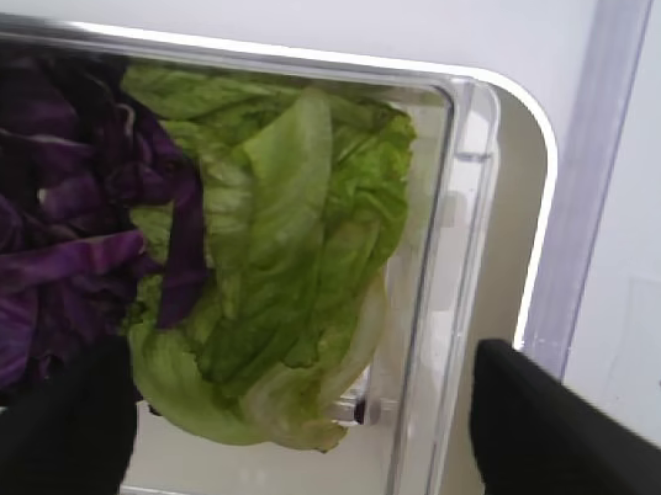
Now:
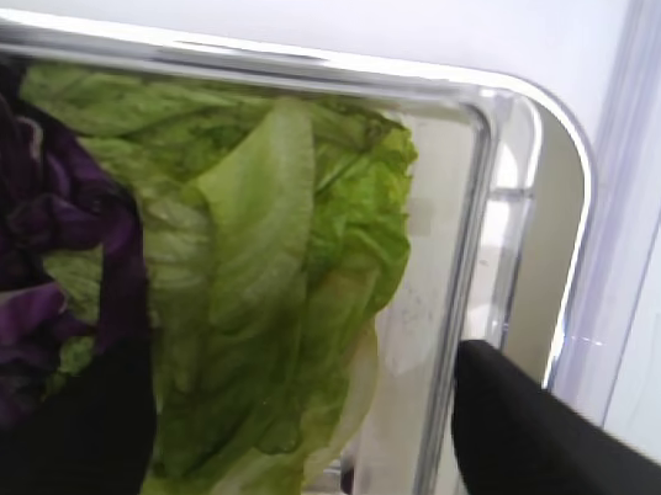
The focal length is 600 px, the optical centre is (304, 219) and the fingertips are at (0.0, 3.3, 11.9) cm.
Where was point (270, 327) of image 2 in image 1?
[294, 264]
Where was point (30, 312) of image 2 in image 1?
[118, 251]
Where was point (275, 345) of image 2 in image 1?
[300, 281]
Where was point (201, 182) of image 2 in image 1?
[246, 146]
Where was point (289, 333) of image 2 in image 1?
[309, 270]
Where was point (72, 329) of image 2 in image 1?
[147, 268]
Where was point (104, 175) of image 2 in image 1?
[176, 149]
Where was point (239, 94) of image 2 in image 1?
[278, 86]
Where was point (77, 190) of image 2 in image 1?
[156, 160]
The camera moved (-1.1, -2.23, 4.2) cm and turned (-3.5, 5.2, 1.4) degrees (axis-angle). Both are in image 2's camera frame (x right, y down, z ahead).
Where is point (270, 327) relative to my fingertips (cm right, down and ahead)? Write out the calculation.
In image 1: (294, 264)
Lens distortion: small
Corrected for the turn = (294, 264) rotated by (3.5, -5.2, -1.4) degrees = (240, 228)
Disparity in y = 228 - 327 = -99 px
Pixels from centre = 228 - 219 = 9 px
Depth = (focal length * move down - pixels from centre * move ahead) / disparity = (600 * (-2.23) - 9 * 4.2) / (-99) = (-1338 - 37.8) / (-99) = -1375.8 / (-99) = 13.9 cm
Right of the camera = (x - centre x) * depth / focal length = (270 - 304) * 13.9 / 600 = -0.8 cm
Down from the camera = (y - centre y) * depth / focal length = (327 - 219) * 13.9 / 600 = 2.5 cm
Offset = (right, down, depth) - fingertips = (-0.8, 2.5, 13.9) - (0.0, 3.3, 11.9) = (-0.8, -0.8, 2.0) cm
Would closing now pinch that exact spot? no
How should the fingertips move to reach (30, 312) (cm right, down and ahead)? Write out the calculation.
In image 1: (118, 251)
Lens distortion: small
Corrected for the turn = (118, 251) rotated by (3.5, -5.2, -1.4) degrees = (57, 220)
Disparity in y = 220 - 312 = -92 px
Pixels from centre = 220 - 219 = 1 px
Depth = (focal length * move down - pixels from centre * move ahead) / disparity = (600 * (-2.23) - 1 * 4.2) / (-92) = (-1338 - 4.2) / (-92) = -1342.2 / (-92) = 14.6 cm
Right of the camera = (x - centre x) * depth / focal length = (30 - 304) * 14.6 / 600 = -6.7 cm
Down from the camera = (y - centre y) * depth / focal length = (312 - 219) * 14.6 / 600 = 2.3 cm
Offset = (right, down, depth) - fingertips = (-6.7, 2.3, 14.6) - (0.0, 3.3, 11.9) = (-6.7, -1.0, 2.7) cm
Would closing now pinch that exact spot? no
